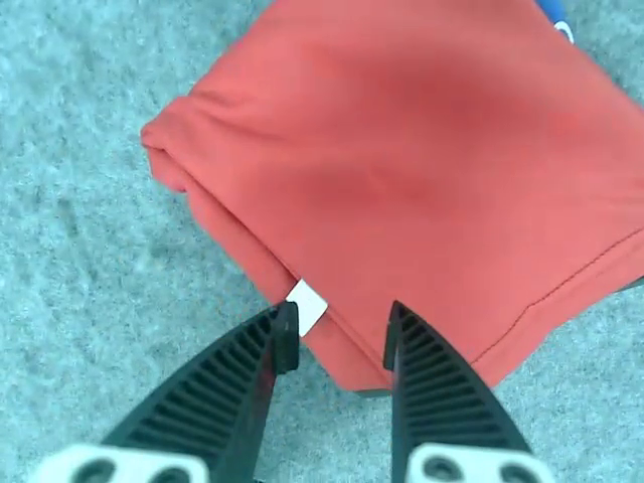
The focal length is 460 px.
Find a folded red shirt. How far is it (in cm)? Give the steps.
Location: (403, 171)
Endpoints: (273, 303), (568, 42)
Span in pixels = √((568 - 273)² + (303 - 42)²) = 394 px
True span ≈ 14.1 cm
Distance = focal length × true span / span in pixels = 460 × 14.1 / 394 = 16.5 cm
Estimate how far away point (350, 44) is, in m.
0.148
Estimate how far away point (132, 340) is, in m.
0.231
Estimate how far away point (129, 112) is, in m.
0.210
